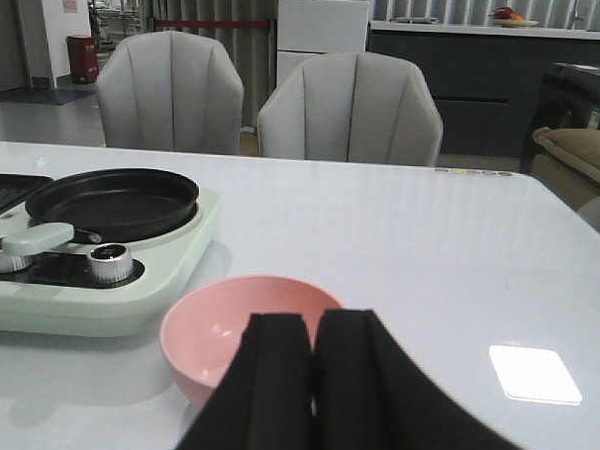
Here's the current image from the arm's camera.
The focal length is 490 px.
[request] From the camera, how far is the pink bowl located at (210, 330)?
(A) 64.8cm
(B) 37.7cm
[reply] B
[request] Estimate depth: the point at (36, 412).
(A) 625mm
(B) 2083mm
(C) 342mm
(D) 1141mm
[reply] C
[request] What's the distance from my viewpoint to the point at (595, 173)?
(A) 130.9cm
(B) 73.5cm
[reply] A
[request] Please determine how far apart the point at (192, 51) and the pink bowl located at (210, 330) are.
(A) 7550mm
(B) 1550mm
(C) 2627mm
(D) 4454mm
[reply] B
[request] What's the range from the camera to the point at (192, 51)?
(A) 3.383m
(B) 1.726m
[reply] B
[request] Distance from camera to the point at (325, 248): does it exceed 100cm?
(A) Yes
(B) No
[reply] B
